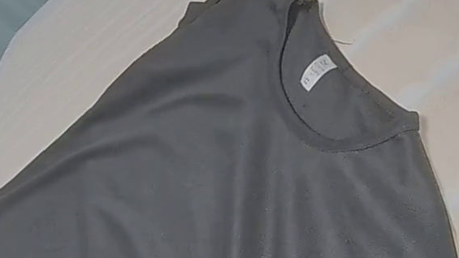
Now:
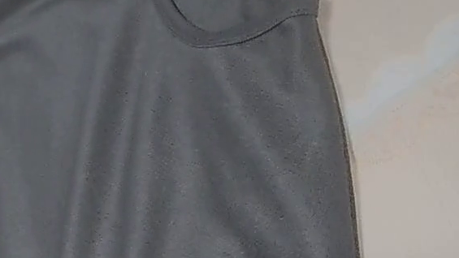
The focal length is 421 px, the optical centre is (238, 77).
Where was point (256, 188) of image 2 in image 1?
[387, 253]
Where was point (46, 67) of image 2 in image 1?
[180, 162]
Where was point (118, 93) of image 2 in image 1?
[258, 186]
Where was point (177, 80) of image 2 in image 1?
[311, 177]
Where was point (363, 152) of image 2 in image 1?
out of view
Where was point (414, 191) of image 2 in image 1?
out of view
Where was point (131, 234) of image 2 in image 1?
out of view
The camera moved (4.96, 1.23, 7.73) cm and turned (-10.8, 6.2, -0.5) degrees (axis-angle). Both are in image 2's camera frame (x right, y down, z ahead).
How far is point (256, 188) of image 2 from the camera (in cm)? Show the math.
Match in image 1: (387, 253)
Lens distortion: too large to triangulate
Depth by eye ≈ 15.7 cm
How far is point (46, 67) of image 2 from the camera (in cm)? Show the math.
Match in image 1: (180, 162)
Lens distortion: too large to triangulate
Depth by eye ≈ 29.8 cm
